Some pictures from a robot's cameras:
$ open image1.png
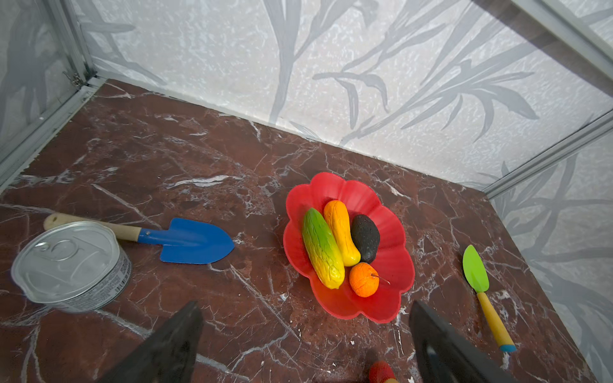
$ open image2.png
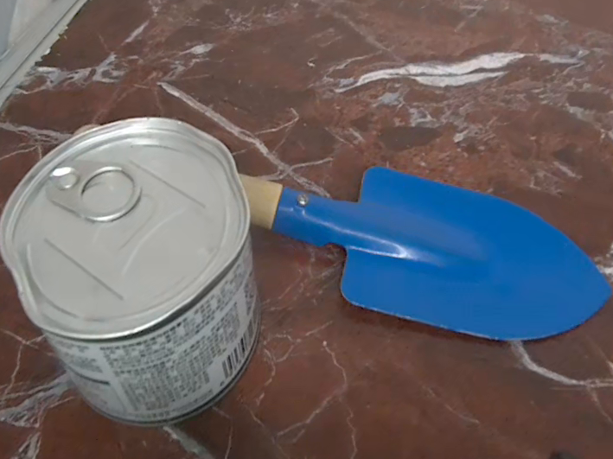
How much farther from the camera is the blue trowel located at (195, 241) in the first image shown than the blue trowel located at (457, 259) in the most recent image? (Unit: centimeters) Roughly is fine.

10

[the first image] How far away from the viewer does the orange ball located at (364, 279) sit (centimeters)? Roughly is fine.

35

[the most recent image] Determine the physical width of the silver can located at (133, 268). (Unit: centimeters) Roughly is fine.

7

